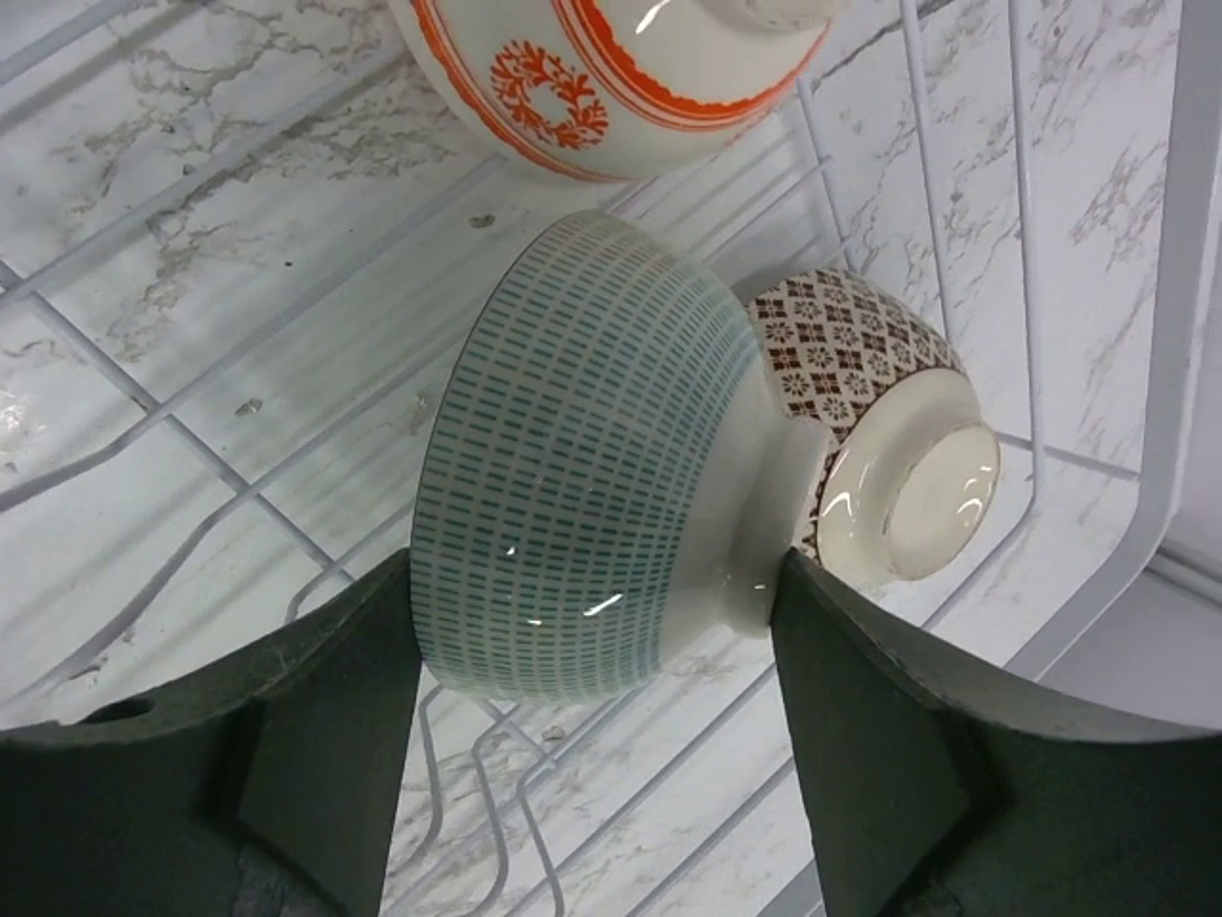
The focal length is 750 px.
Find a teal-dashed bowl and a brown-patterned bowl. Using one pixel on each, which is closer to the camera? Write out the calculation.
Teal-dashed bowl: at (592, 505), depth ≈ 12.2 cm
Brown-patterned bowl: at (860, 346), depth ≈ 21.7 cm
Compare the depths: 12.2 < 21.7
Answer: teal-dashed bowl
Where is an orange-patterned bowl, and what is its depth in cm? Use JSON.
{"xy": [611, 56], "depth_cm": 13.9}
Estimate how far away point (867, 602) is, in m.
0.111
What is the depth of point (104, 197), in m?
0.157
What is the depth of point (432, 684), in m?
0.262
